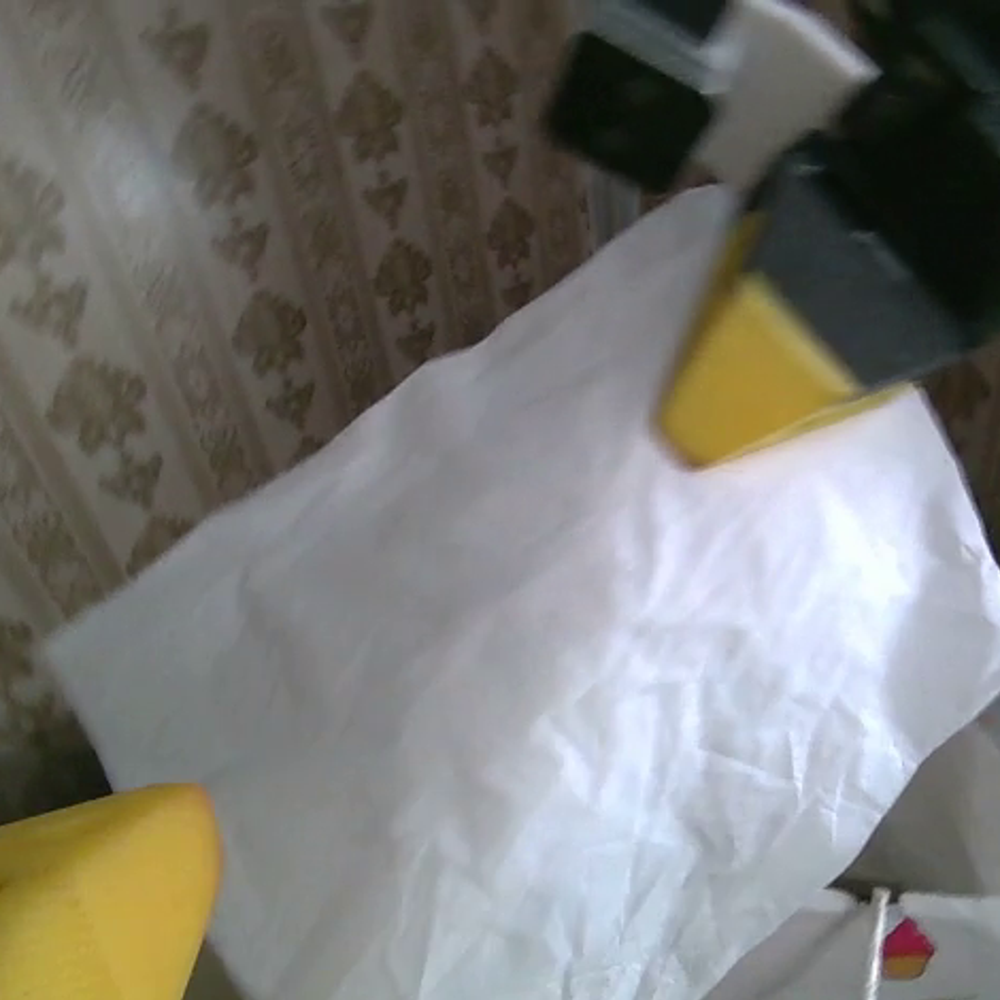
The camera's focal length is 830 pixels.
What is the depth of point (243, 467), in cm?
69.1
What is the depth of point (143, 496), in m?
0.63
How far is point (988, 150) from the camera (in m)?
0.17
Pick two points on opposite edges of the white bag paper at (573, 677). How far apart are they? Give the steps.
Physical size: about 19.7 cm
Endpoints: (214, 933), (933, 421)
Size in pixels = sqrt((933 - 214)^2 + (933 - 421)^2) = 883 px
